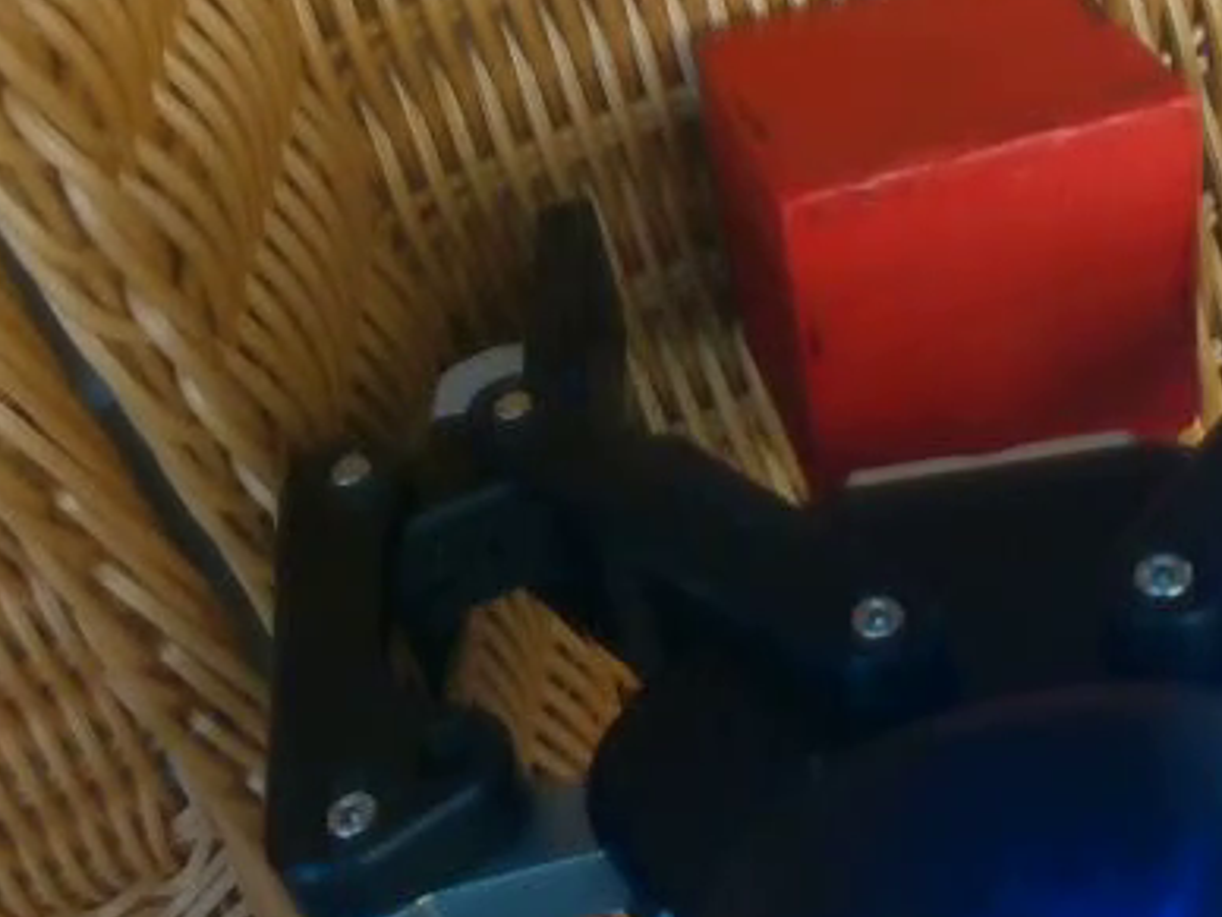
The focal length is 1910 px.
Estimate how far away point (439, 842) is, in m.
0.146
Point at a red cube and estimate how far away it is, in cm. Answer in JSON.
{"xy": [962, 165], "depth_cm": 22.1}
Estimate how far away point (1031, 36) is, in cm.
24.0
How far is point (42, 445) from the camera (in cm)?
22.0
